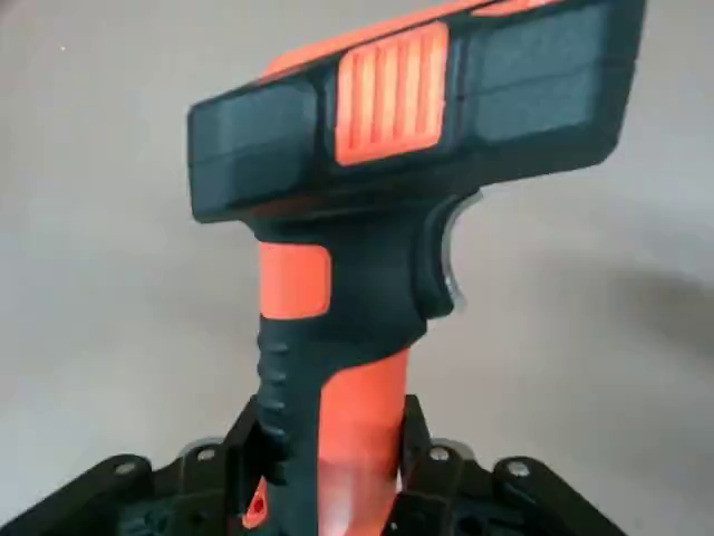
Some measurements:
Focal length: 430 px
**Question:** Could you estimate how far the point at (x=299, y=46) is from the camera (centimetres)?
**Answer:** about 46.5 cm

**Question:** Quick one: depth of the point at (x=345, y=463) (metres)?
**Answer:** about 0.121 m

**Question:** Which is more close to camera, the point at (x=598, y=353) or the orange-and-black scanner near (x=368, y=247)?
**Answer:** the orange-and-black scanner near (x=368, y=247)

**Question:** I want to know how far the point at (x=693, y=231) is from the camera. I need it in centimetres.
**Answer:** about 36.9 cm

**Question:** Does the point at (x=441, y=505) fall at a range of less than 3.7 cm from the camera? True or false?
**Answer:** false

